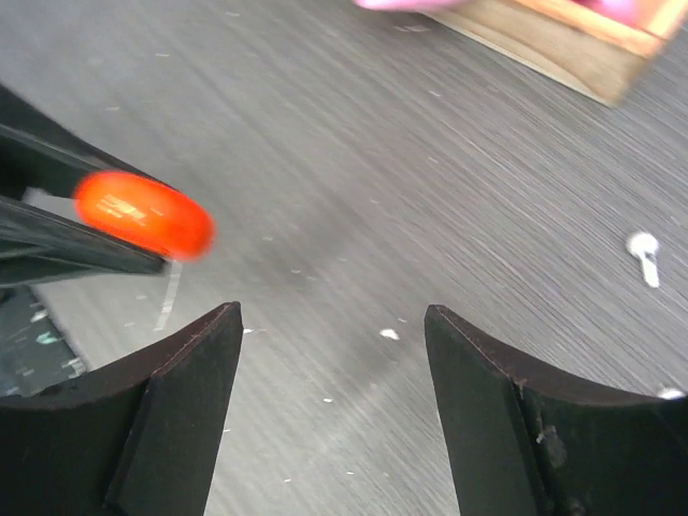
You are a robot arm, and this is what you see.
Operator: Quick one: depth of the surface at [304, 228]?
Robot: 320mm
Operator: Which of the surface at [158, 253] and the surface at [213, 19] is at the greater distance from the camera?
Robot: the surface at [213, 19]
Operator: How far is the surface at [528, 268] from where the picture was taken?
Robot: 285mm
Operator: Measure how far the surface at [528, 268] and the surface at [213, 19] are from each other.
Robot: 336mm
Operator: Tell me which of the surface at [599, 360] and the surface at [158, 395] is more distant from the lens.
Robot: the surface at [599, 360]
